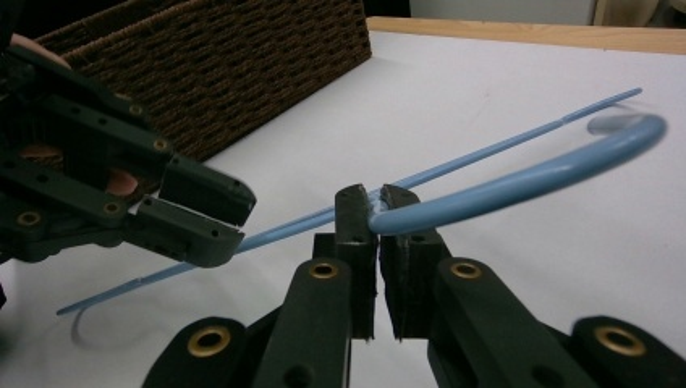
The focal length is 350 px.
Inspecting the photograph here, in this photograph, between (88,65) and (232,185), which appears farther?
(88,65)

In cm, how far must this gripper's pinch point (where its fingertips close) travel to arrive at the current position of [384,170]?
14.3

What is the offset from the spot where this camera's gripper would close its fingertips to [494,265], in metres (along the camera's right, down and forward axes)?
(0.066, 0.029, 0.061)

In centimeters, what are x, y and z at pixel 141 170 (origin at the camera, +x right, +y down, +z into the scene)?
(-8.9, -1.0, 15.5)

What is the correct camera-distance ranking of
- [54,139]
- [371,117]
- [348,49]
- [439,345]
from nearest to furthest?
[439,345], [54,139], [371,117], [348,49]

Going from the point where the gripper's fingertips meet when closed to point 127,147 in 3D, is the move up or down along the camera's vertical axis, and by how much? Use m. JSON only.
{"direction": "up", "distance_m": 0.026}

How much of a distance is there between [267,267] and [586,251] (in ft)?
0.55

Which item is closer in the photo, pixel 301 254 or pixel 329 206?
pixel 301 254

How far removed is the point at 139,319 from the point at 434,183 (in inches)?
7.85

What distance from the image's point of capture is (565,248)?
170 millimetres

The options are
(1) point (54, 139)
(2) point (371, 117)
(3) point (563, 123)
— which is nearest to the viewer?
(1) point (54, 139)

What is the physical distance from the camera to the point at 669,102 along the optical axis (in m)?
0.22

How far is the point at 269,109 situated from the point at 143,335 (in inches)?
8.87

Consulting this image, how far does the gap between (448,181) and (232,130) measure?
21.0 cm

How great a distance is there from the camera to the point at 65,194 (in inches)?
4.65

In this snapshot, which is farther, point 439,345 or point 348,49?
point 348,49

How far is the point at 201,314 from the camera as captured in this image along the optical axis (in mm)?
199

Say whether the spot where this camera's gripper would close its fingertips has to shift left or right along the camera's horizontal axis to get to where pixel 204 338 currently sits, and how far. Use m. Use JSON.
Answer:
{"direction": "left", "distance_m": 0.031}

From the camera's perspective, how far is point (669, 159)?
7.57 inches

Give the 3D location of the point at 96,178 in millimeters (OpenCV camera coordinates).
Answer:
(-110, -7, 155)

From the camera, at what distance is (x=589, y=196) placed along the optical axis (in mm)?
188

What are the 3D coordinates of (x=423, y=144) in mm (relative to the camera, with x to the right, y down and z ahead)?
(60, -36, 261)

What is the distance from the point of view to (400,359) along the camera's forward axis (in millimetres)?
152

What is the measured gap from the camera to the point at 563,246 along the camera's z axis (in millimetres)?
171

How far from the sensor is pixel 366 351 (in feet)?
0.52

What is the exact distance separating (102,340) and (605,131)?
331mm

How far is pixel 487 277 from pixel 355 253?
2.7 cm
